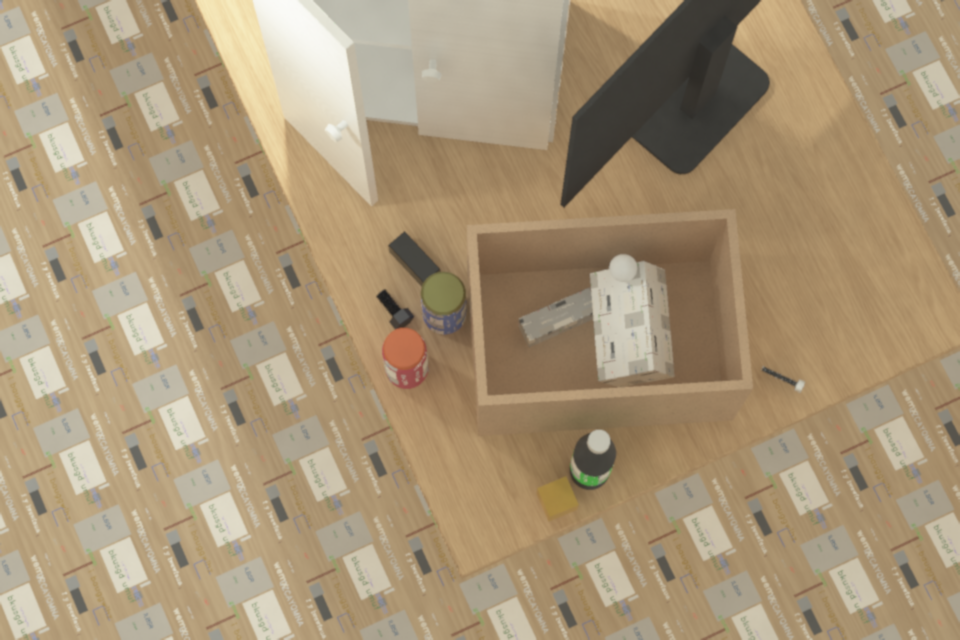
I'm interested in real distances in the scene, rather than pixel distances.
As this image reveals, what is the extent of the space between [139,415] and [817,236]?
1.385 metres

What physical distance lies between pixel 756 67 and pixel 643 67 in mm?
505

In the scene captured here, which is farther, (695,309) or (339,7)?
(695,309)

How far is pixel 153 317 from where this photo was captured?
12.406 feet

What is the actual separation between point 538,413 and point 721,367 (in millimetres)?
314

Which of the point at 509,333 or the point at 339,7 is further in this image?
the point at 509,333

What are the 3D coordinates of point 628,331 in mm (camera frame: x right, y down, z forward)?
(213, 17, 2860)

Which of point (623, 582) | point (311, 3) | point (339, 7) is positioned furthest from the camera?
point (623, 582)

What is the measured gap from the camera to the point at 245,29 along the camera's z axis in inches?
122.53

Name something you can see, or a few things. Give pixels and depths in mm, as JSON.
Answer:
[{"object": "bolt", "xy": [790, 381], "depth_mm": 2962}, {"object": "box", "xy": [632, 327], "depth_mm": 2858}]

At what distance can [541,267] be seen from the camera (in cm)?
299.4

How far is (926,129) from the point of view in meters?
3.879

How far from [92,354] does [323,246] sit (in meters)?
0.906

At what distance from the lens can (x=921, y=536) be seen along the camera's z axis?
3.682m

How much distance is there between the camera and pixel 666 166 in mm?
3053

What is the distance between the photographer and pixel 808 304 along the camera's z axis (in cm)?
300.5

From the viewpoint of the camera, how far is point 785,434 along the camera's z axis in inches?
146.81

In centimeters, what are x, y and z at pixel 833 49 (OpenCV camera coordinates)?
(69.6, -53.3, 392.0)
